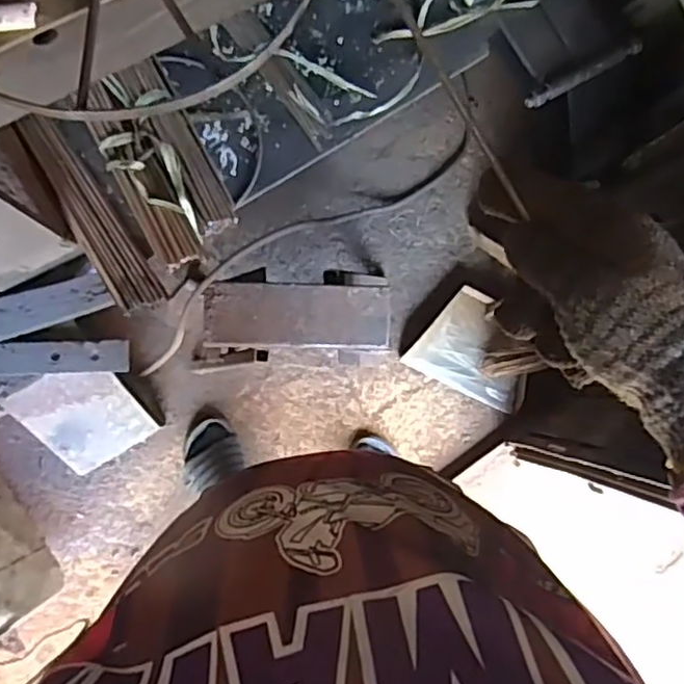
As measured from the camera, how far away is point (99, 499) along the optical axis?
49.88 inches

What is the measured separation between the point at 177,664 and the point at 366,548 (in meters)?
0.09

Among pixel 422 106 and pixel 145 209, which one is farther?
pixel 422 106

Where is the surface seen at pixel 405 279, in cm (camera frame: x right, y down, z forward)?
(12.6, -12.3, 132.3)

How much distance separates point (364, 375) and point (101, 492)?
522 millimetres

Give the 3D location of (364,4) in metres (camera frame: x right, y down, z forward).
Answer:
(0.032, -0.481, 0.960)

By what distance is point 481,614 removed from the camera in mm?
259

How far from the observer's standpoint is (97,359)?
104.9cm

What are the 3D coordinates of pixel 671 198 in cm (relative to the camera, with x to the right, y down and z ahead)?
(51.3, -22.5, 102.9)

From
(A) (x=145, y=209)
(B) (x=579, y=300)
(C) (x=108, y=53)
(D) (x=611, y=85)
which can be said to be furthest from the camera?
(D) (x=611, y=85)

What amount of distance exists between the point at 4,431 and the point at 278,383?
1.638 ft

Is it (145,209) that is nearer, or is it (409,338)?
(145,209)

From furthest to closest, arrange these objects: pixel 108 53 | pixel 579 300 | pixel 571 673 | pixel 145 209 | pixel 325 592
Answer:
pixel 145 209, pixel 108 53, pixel 579 300, pixel 325 592, pixel 571 673

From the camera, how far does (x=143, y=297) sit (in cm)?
89.6

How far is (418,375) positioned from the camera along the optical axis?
51.74 inches

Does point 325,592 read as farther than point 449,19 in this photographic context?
No

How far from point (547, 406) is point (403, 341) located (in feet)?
0.95

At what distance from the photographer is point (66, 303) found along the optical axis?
3.375ft

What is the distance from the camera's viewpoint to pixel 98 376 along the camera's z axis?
1.08 m

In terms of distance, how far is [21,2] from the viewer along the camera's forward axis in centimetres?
35.6

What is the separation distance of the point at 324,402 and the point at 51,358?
0.49 meters

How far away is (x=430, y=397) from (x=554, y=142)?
0.54 metres

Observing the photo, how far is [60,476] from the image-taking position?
49.87 inches
